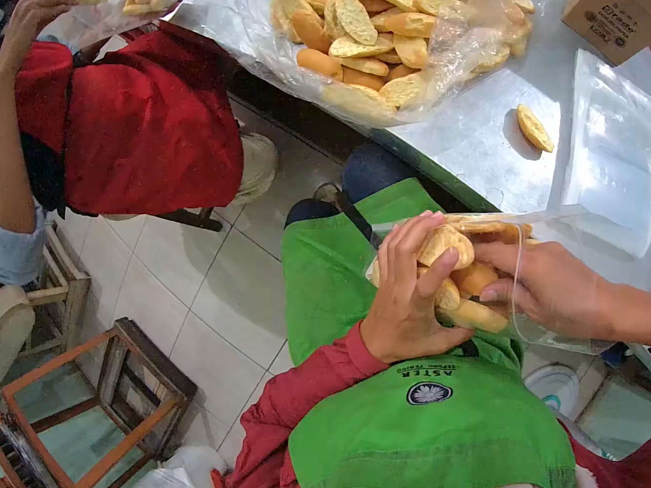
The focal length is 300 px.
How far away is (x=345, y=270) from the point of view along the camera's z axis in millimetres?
492

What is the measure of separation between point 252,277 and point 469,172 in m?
0.925

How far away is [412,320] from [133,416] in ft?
6.167

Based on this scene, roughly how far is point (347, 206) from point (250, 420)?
338mm

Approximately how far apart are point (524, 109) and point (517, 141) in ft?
0.164

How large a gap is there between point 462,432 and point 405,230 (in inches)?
6.87

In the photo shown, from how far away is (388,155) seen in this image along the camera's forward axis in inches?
16.56

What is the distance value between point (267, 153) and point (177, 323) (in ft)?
2.994

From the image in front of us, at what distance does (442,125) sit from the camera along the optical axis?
349mm

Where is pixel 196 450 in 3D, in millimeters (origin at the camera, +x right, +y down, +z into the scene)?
(-594, 868, 989)

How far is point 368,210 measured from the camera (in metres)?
0.434

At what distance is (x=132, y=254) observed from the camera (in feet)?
3.962

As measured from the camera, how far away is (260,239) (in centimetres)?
109.7

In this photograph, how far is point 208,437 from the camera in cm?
117.3

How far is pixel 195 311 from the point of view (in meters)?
1.156

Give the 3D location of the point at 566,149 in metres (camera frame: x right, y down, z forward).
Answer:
(0.336, -0.138, 0.313)

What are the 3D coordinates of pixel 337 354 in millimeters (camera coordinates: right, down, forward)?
(10, 113, 297)

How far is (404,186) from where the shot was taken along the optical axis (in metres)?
0.419

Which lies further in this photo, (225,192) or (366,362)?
(225,192)
